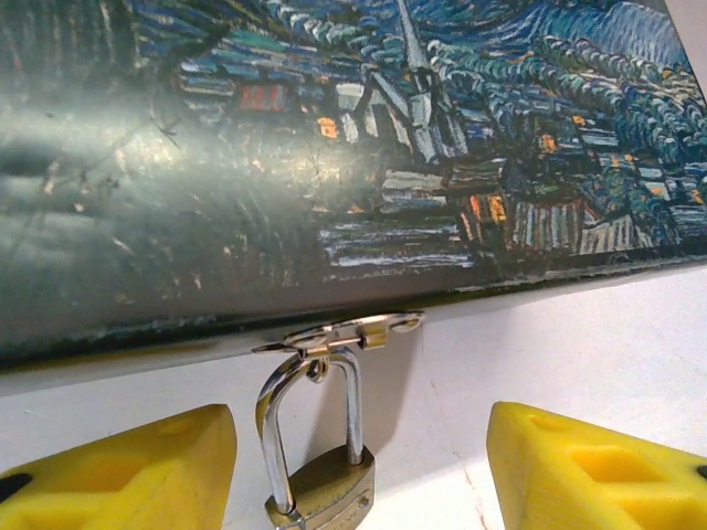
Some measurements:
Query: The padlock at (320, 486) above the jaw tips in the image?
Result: no
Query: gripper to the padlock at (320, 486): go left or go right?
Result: left
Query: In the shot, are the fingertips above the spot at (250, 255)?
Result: no
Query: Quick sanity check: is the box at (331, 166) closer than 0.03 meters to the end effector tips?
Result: no
